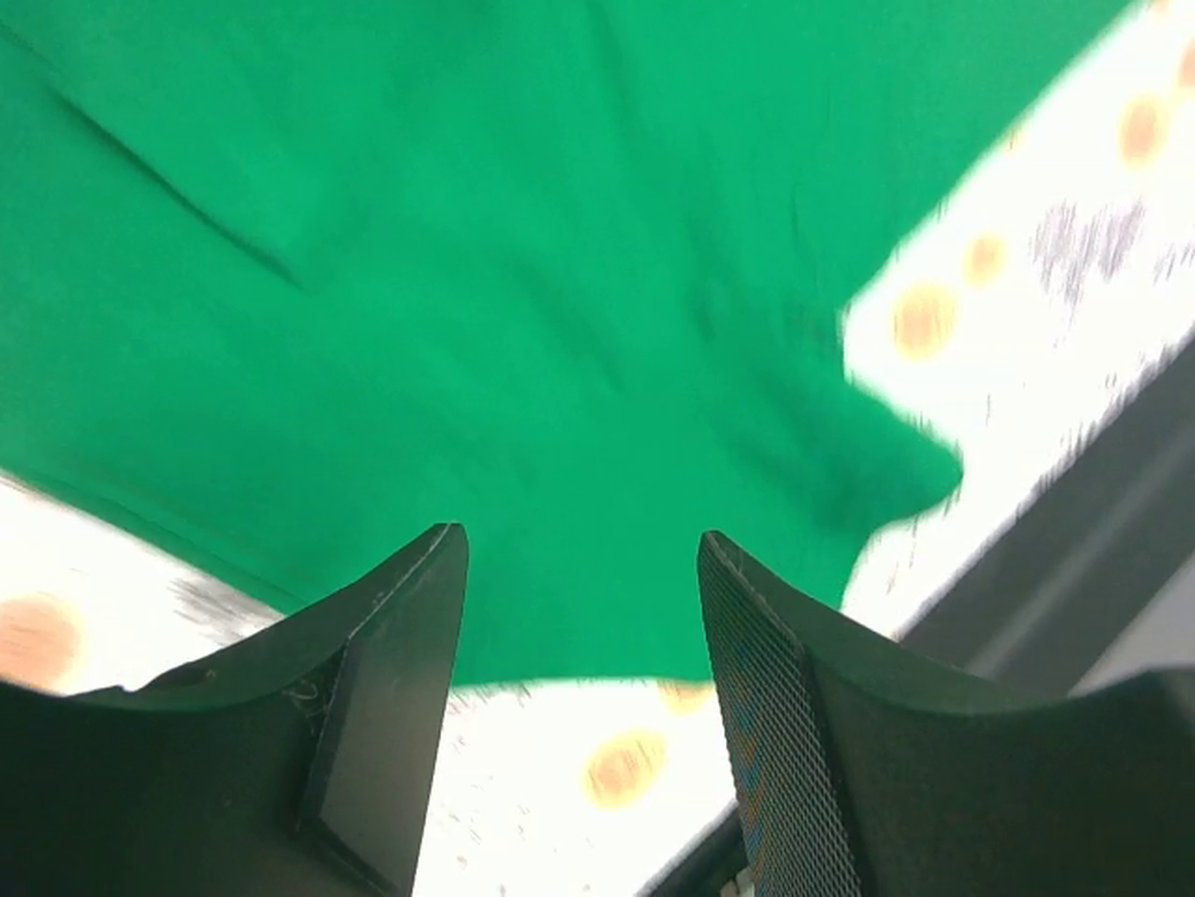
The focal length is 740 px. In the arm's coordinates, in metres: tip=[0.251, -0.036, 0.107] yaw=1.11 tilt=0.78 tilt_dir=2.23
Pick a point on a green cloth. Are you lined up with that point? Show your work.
Green cloth: at (363, 271)
Spot straight below the gripper: (466, 460)
Gap right in the image ≈ -0.030 m
Gap up in the image ≈ 0.058 m
Image right, in the arm's axes = (cos(yaw), sin(yaw)) = (cos(1.11), sin(1.11)) = (0.445, 0.896)
Image up, in the arm's axes = (-sin(yaw), cos(yaw)) = (-0.896, 0.445)
Move = gap right * image right + gap up * image up = -0.030 * (0.445, 0.896) + 0.058 * (-0.896, 0.445) = (-0.065, -0.001) m
New position = tip + move = (0.251, -0.036) + (-0.065, -0.001) = (0.186, -0.037) m
Length of the move = sqrt((-0.065)^2 + (-0.001)^2) = 0.065 m
Lined up (within 0.02 m)? 0.065 >= 0.02, so no
